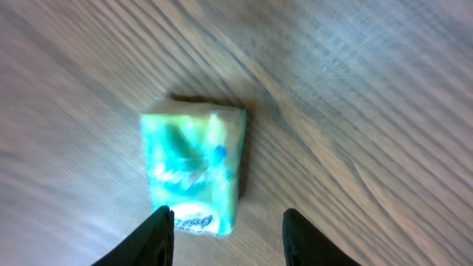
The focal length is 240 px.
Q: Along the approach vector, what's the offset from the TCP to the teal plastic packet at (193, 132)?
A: 0.034 m
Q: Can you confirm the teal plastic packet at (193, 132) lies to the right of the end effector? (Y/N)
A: N
